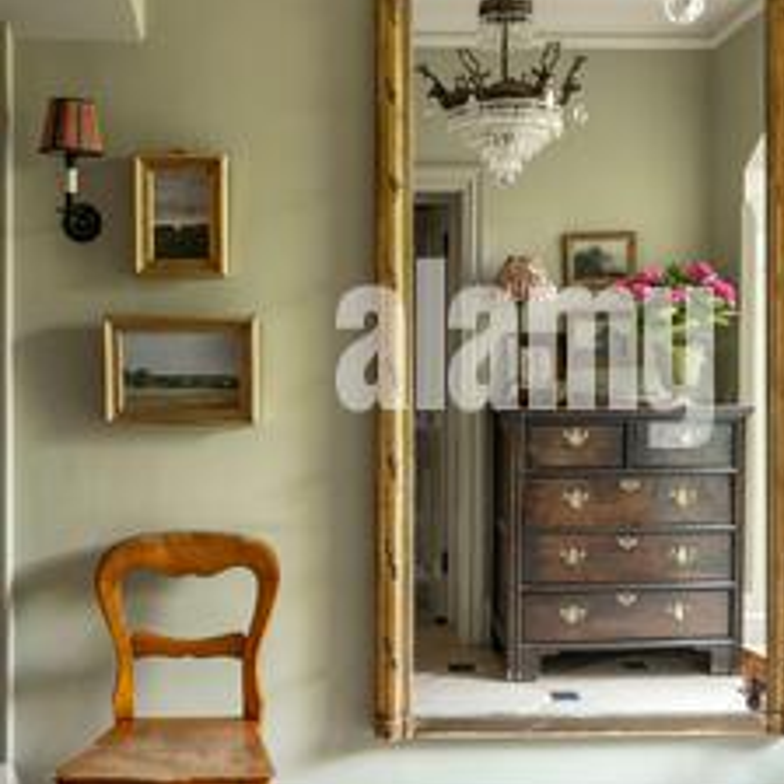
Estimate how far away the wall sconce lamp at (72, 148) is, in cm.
306.2
